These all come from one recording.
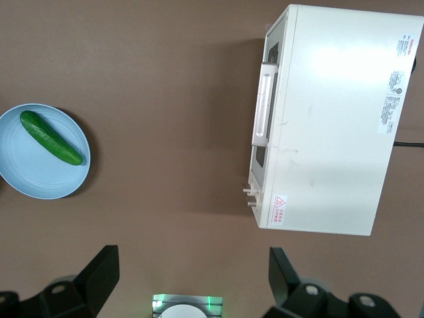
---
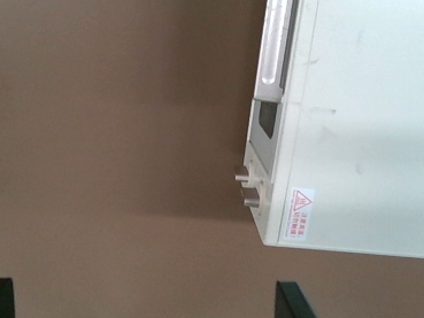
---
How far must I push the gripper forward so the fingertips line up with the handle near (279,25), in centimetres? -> 26 cm
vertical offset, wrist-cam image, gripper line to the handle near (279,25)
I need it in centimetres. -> 11 cm up
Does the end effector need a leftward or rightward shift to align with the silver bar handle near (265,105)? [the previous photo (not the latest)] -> right
